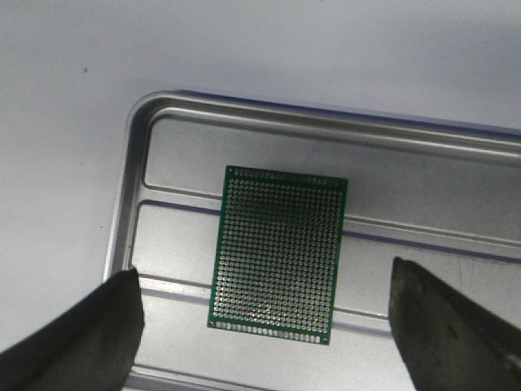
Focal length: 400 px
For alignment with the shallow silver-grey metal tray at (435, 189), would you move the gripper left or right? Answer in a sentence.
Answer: To grasp the shallow silver-grey metal tray at (435, 189), the jaws have to slide right.
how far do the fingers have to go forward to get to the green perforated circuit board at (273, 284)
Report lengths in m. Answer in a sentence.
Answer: Along the gripper's pointing direction, the green perforated circuit board at (273, 284) lies ahead of the fingertips by 0.070 metres.
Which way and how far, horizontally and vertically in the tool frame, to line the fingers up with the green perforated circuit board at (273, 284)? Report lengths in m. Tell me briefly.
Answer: Move the gripper 0.004 metres right and 0.044 metres down.
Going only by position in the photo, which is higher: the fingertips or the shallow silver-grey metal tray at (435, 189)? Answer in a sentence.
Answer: In the photo, the shallow silver-grey metal tray at (435, 189) appears higher than the fingertips.
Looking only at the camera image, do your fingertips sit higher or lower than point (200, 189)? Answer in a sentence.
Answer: In the camera image, the fingertips appear lower than point (200, 189).
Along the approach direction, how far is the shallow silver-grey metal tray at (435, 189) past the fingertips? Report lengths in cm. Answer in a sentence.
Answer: Counting only the direction the gripper points, the shallow silver-grey metal tray at (435, 189) is ahead of the jaw tips by 8.2 centimetres.
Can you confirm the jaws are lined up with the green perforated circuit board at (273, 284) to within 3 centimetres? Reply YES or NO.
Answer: NO
